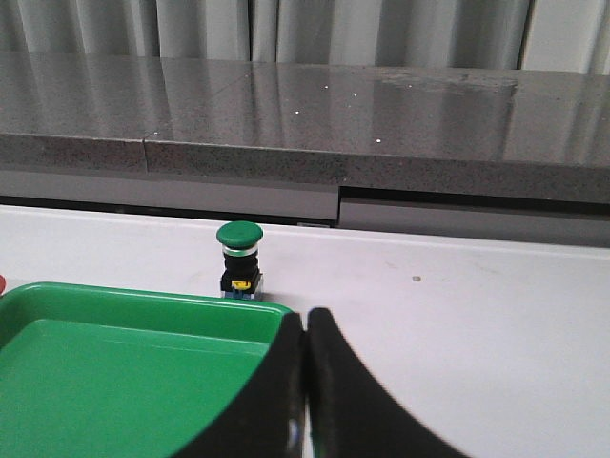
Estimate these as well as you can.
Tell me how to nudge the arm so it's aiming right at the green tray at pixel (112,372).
Left 0.144 meters, then down 0.159 meters
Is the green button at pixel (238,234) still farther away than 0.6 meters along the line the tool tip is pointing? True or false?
False
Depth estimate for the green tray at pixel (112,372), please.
~0.350 meters
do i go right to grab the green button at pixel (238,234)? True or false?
False
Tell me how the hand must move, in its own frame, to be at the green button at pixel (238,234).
Left 0.057 meters, then down 0.077 meters, then forward 0.259 meters
